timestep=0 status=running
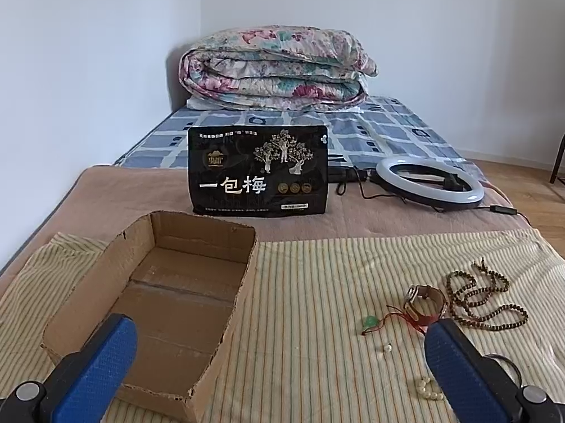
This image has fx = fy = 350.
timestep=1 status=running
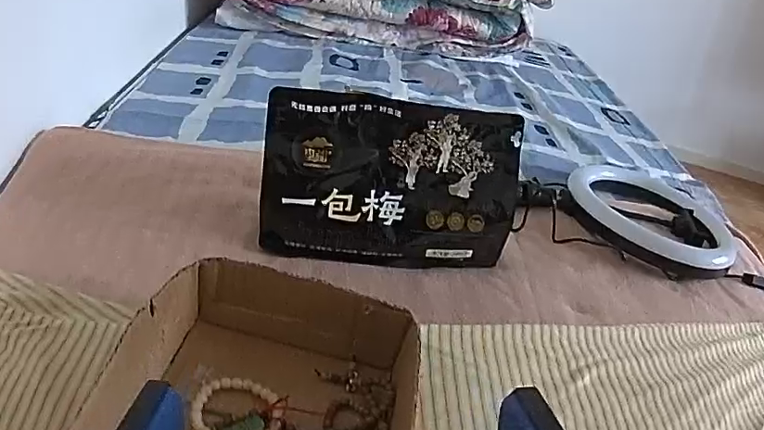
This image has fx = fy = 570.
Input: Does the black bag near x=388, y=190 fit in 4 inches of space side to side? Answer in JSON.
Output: {"result": false}
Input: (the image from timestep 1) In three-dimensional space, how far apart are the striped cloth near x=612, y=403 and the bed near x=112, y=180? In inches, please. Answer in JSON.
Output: {"result_in": 21.1}
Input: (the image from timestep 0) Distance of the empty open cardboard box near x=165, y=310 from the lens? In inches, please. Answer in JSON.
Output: {"result_in": 15.5}
